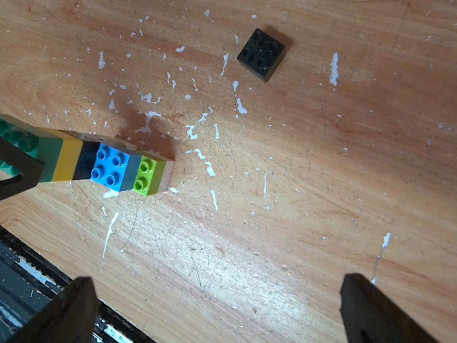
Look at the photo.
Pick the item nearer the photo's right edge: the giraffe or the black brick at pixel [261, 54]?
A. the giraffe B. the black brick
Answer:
B. the black brick
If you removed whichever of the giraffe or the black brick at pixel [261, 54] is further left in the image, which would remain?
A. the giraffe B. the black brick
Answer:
B. the black brick
